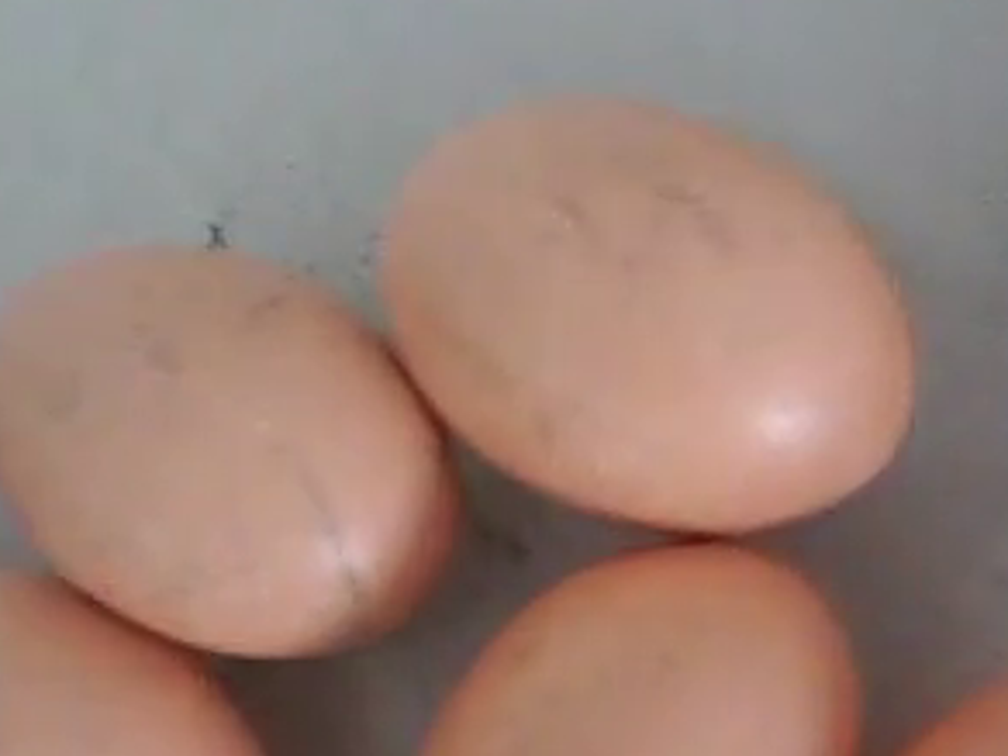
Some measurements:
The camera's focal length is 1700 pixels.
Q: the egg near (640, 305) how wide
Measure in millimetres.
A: 41
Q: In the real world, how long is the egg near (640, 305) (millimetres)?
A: 58
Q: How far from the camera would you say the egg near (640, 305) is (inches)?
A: 6.4
